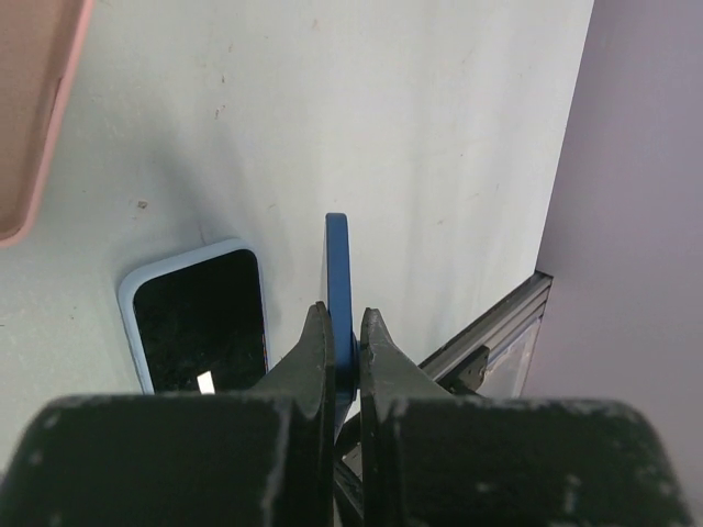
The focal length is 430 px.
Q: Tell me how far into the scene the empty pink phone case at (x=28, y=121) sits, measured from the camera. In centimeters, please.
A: The depth is 15.7cm.
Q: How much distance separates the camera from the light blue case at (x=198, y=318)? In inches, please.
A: About 9.0in from the camera.
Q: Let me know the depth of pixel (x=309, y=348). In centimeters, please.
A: Pixel (x=309, y=348) sits about 10.4cm away.
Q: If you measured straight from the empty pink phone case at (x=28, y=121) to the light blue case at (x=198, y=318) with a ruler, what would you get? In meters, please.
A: Roughly 0.115m.
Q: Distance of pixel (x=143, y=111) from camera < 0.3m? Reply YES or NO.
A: YES
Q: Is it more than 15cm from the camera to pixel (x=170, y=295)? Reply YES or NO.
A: YES
